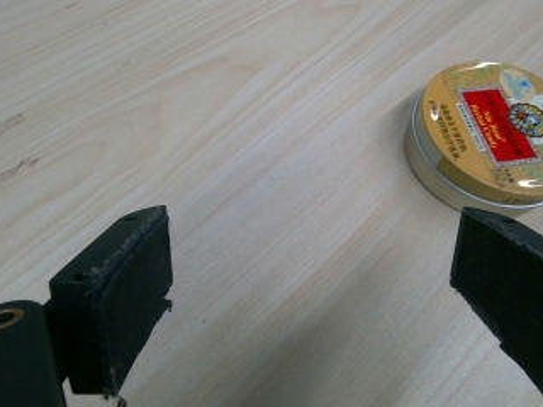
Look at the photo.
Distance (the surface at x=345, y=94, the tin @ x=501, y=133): 7.3 centimeters
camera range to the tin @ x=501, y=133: 14.7 centimeters
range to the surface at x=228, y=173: 16.3 centimeters
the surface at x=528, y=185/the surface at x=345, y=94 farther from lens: the surface at x=345, y=94
